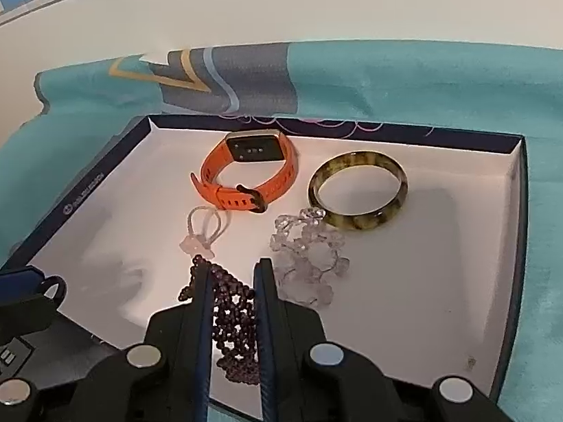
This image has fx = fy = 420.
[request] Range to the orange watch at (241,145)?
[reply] Roughly 30.2 cm.
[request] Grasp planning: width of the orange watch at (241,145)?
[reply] Around 6.8 cm across.
